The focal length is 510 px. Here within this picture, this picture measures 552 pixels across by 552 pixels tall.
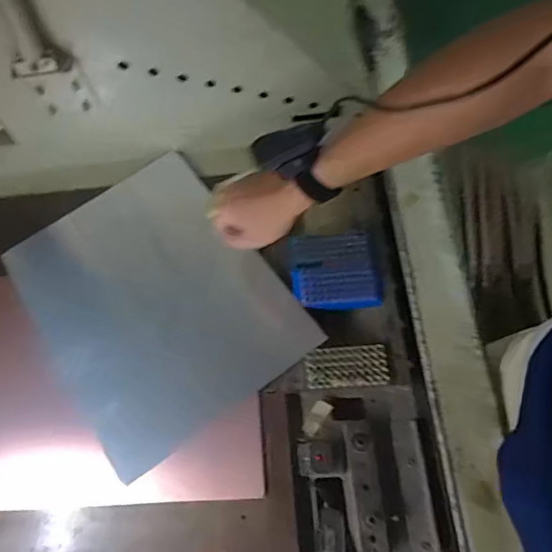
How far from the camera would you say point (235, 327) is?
2.631 ft

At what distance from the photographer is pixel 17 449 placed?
0.647 metres

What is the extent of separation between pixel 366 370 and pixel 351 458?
0.110 metres

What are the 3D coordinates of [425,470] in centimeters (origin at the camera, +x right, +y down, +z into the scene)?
(18.4, 24.2, 66.2)

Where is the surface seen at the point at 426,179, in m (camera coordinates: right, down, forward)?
(0.205, -0.134, 0.729)

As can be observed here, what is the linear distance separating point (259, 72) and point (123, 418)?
0.511 metres

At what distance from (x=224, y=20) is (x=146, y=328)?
0.438 metres

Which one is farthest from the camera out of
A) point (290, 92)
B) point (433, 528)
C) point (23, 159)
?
point (23, 159)

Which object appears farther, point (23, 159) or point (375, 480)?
point (23, 159)

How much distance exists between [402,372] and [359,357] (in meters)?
0.061

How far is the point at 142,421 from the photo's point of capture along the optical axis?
69.5 cm

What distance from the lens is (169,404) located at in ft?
2.374

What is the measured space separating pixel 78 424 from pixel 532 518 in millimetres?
535

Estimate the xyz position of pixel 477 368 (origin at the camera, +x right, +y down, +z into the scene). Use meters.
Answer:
(0.236, 0.109, 0.634)

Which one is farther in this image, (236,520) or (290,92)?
(290,92)

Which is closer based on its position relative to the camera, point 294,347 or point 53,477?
point 53,477

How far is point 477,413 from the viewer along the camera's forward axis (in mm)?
611

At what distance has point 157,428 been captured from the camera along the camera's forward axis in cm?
69.8

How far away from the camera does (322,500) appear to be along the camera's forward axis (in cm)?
65.1

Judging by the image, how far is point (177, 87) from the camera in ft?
2.292

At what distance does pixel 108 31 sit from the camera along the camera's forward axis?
0.609m

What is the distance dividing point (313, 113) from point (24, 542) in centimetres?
71.0

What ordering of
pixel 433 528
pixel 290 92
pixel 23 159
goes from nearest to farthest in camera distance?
pixel 433 528 < pixel 290 92 < pixel 23 159
